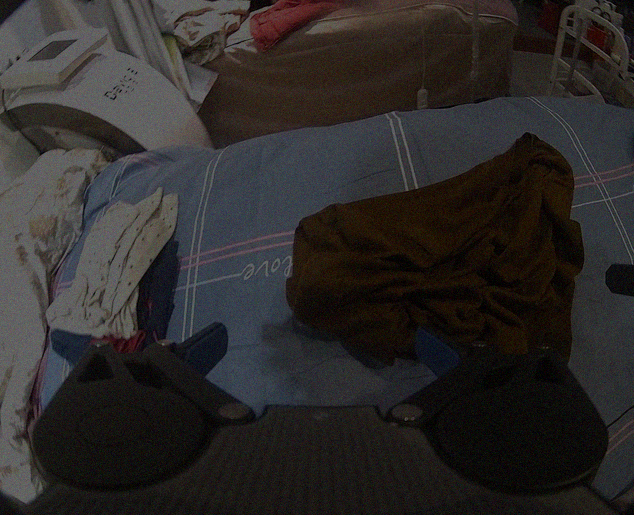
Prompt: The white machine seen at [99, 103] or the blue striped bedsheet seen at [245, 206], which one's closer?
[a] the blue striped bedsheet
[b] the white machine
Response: a

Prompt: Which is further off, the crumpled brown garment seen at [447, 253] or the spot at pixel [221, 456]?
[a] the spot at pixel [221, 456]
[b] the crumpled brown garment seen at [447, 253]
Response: b

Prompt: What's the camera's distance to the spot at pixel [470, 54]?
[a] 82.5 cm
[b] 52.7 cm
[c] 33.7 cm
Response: a

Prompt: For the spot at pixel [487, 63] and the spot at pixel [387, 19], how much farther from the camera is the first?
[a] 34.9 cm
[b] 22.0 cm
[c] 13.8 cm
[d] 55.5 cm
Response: c

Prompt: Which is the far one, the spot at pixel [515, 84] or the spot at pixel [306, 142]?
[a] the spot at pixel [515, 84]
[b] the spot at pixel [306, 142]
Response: a

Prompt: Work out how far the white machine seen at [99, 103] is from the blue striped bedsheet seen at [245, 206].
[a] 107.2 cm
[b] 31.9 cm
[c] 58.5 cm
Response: c

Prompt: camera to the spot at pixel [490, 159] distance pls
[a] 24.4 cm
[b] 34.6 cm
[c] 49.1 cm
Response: b

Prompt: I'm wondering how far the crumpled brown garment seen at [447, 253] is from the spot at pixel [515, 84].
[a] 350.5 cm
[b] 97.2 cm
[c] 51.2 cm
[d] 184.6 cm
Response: d

